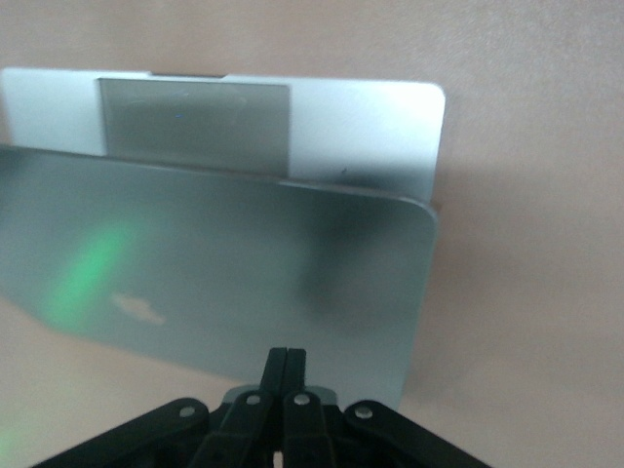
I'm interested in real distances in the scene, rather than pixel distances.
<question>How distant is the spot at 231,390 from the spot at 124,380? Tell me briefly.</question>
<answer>Around 250 millimeters.</answer>
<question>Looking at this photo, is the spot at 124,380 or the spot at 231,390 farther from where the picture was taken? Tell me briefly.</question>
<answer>It's the spot at 124,380.</answer>
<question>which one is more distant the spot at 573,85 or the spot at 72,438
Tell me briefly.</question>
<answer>The spot at 72,438 is farther.</answer>
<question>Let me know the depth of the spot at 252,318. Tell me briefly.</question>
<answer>It's roughly 248 millimeters from the lens.</answer>
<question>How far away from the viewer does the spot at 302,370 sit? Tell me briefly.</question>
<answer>I'd say 140 millimeters.</answer>
